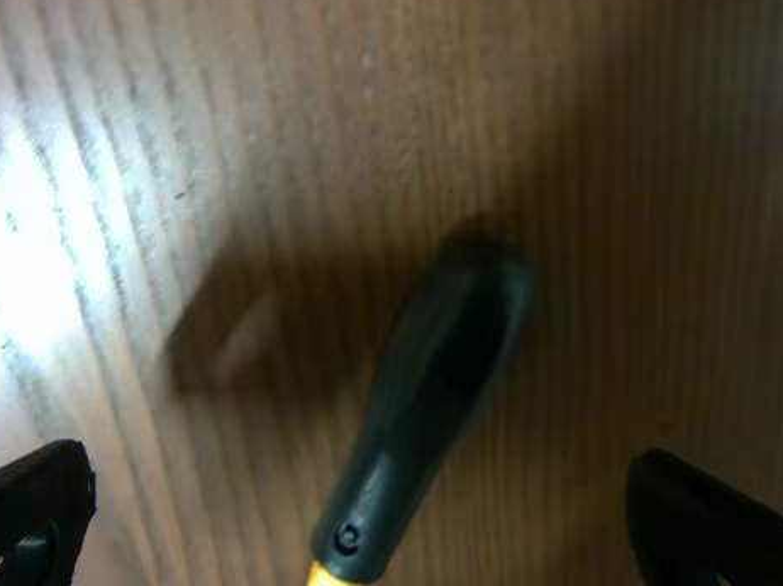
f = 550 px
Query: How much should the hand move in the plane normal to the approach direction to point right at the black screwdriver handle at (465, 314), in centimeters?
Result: Right 1.9 centimeters, then up 2.4 centimeters.
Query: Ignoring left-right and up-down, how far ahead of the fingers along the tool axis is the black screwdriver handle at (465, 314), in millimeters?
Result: 14 millimeters.
